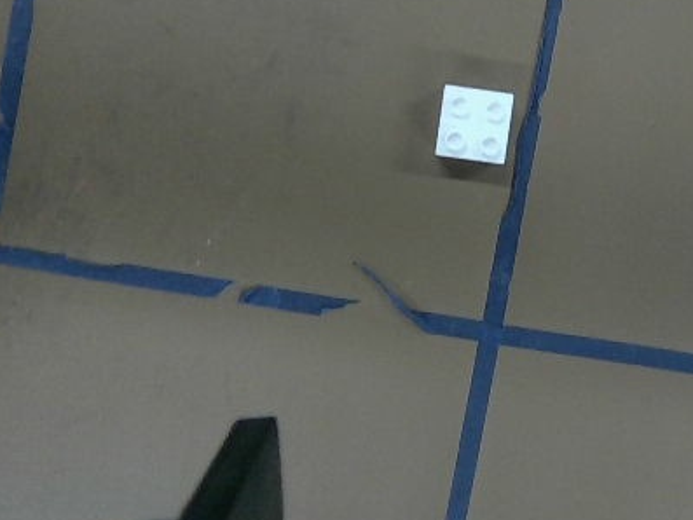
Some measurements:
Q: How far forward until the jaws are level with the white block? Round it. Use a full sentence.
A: The white block lies ahead of the gripper tips, along the gripper axis, by 21 centimetres.
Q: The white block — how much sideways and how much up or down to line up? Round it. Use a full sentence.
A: In its own frame, the gripper should go toward the white block by 1 centimetre to the left and 5 centimetres up.
